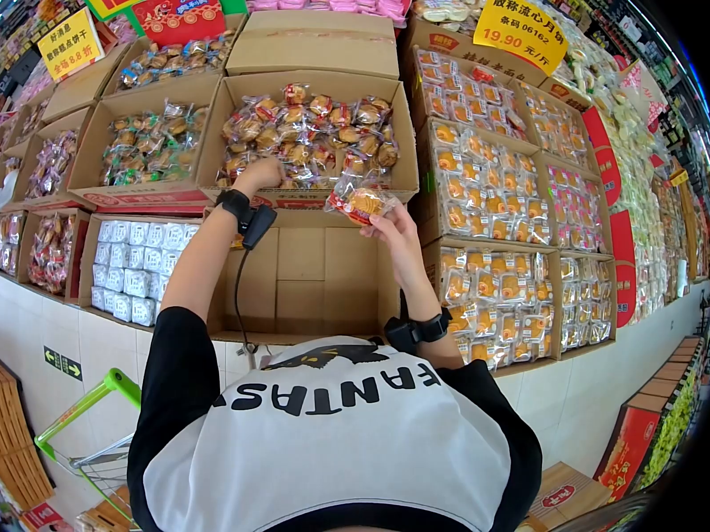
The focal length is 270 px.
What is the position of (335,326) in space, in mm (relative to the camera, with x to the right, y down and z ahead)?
(-46, 148, 654)

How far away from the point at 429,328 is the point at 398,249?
4.91 inches

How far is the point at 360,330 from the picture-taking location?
66.4 centimetres

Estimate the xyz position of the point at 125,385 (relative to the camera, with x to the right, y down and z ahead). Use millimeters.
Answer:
(-380, 217, 306)

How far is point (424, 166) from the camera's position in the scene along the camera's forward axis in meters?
0.602

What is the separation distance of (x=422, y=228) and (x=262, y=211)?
0.370 m

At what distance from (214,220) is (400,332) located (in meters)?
0.301

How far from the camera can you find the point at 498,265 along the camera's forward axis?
58.2cm

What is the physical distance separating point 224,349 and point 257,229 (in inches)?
42.62

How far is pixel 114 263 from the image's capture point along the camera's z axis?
1.627 feet

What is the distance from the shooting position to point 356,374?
0.269 metres

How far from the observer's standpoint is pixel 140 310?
48.9 cm

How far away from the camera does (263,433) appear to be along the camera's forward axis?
0.185m

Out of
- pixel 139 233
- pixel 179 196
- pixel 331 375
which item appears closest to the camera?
pixel 331 375

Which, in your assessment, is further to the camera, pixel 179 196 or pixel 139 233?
pixel 139 233

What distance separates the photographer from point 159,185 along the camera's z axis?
40.3cm

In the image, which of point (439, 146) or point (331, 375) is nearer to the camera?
point (331, 375)

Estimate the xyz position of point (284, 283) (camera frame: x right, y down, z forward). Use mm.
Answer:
(-168, 43, 636)

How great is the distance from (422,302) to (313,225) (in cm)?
36.5

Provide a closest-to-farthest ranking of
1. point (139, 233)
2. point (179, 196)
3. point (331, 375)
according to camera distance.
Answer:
point (331, 375) → point (179, 196) → point (139, 233)

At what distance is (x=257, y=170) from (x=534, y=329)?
0.667 meters

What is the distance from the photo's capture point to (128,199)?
443 millimetres

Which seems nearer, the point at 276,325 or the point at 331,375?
the point at 331,375
